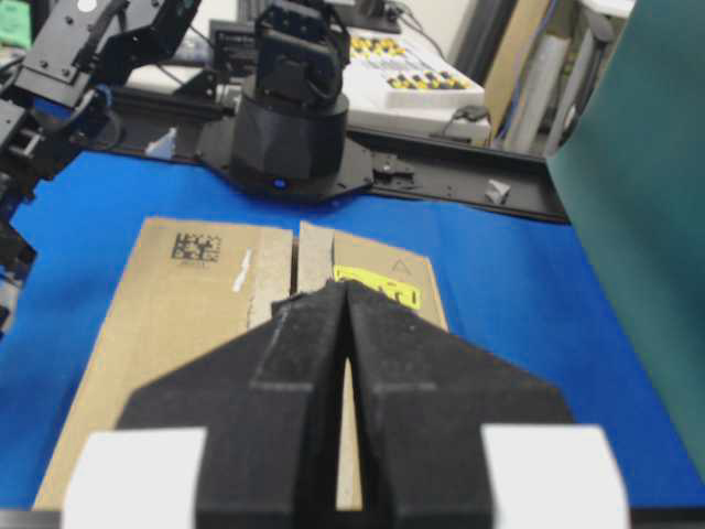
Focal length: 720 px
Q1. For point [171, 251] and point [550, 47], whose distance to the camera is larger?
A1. point [550, 47]

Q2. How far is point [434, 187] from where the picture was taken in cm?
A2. 87.5

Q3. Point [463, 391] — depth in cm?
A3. 9.6

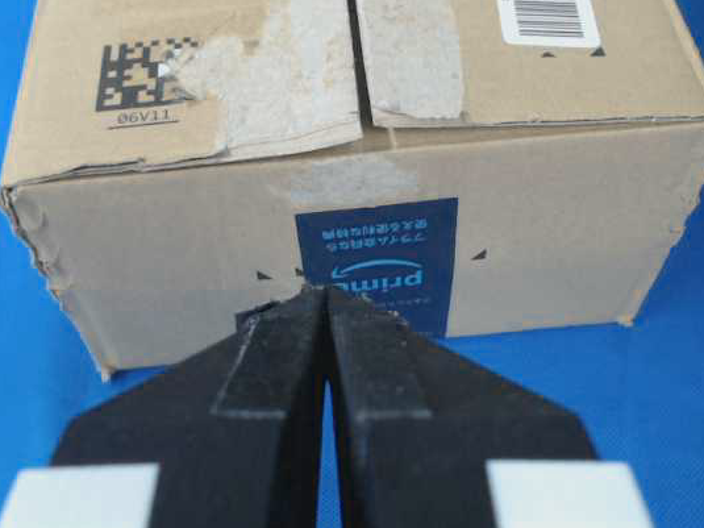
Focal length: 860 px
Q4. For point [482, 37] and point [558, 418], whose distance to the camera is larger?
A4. point [482, 37]

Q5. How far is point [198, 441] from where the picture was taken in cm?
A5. 9.1

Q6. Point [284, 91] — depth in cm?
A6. 25.3

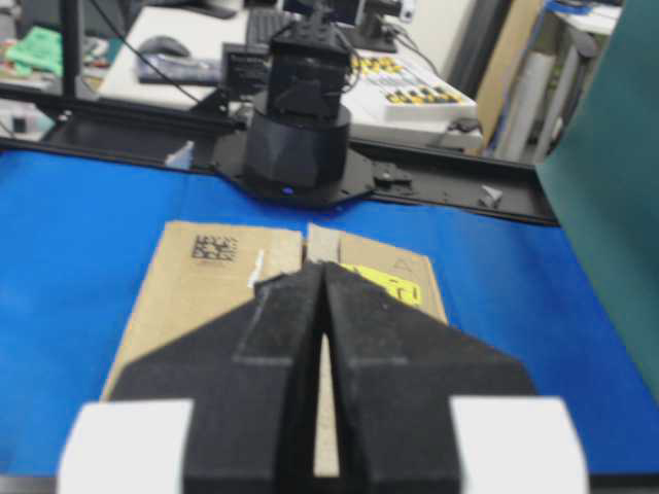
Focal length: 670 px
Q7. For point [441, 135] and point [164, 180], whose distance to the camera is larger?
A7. point [441, 135]

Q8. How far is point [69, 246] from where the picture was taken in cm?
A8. 64.3

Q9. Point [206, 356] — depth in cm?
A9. 10.1

